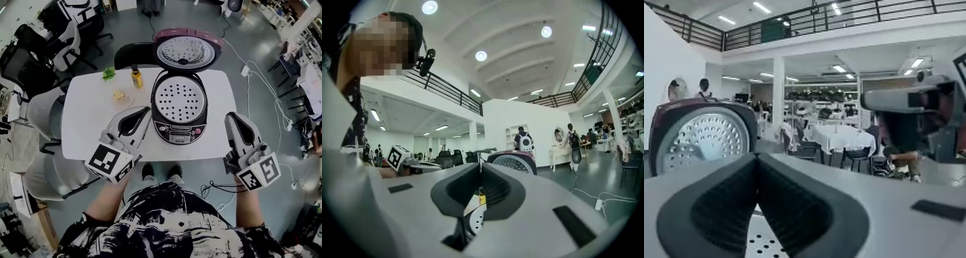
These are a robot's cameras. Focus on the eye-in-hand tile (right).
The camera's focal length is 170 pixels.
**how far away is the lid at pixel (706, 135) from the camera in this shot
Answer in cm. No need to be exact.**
35 cm

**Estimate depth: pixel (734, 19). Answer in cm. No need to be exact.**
691 cm

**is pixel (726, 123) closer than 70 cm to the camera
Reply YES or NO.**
YES

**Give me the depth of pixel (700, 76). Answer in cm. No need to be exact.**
326 cm

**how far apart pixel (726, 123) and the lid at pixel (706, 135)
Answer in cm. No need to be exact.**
6 cm

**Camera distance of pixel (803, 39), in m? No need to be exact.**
3.98 m

